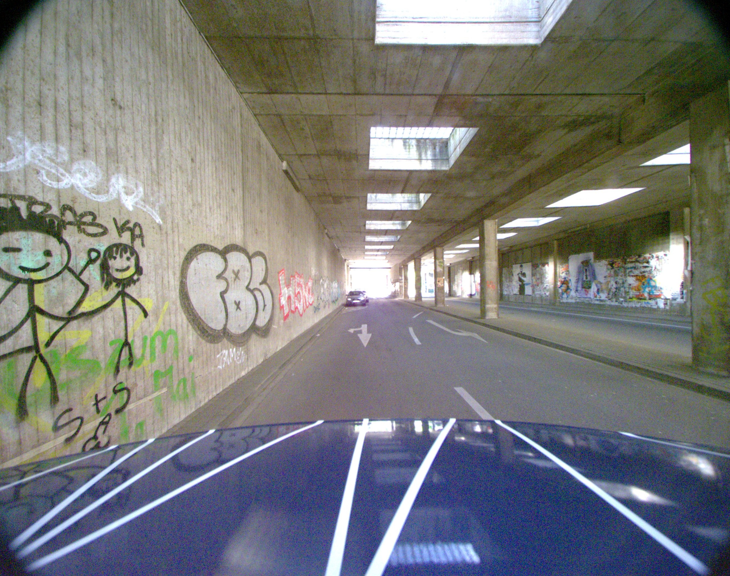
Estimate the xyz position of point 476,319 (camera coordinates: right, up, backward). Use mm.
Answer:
(4773, -1264, -11155)

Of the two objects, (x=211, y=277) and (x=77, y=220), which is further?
(x=211, y=277)

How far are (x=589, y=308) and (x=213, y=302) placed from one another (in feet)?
63.4

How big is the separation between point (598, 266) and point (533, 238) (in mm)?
4862

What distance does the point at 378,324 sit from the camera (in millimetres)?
11686

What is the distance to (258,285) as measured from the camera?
5.17 m

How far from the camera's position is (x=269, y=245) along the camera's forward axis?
585cm

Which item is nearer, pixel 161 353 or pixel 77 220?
pixel 77 220

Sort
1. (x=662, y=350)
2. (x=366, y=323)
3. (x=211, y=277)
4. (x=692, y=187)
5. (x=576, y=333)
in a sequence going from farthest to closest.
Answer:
(x=366, y=323), (x=576, y=333), (x=662, y=350), (x=692, y=187), (x=211, y=277)

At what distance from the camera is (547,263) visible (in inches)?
734

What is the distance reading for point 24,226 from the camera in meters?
1.62

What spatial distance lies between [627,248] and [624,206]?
318cm

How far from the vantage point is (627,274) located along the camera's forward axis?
42.5 ft

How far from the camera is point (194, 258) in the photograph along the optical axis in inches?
127

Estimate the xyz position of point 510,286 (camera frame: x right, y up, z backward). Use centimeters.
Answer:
(1322, 43, -2358)

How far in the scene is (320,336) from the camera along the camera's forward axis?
30.4 feet

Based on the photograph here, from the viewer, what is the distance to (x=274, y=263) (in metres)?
6.17

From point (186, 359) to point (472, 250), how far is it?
2482cm

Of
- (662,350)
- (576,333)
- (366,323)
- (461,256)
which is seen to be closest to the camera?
(662,350)

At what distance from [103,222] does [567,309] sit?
20.1 m

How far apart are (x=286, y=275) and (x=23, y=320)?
5.49 metres

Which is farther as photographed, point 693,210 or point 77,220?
point 693,210

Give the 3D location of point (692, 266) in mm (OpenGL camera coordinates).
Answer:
(4911, 365, -3860)
